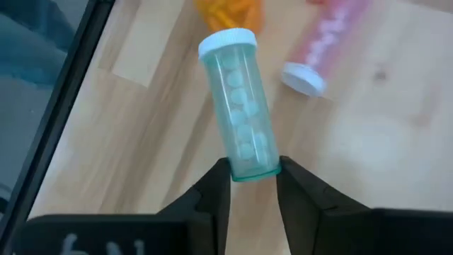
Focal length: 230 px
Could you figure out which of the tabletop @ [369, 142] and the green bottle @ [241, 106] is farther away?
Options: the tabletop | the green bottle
the tabletop

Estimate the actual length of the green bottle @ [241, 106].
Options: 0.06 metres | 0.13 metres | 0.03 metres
0.06 metres

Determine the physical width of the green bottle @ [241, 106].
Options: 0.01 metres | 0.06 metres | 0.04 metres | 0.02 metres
0.02 metres

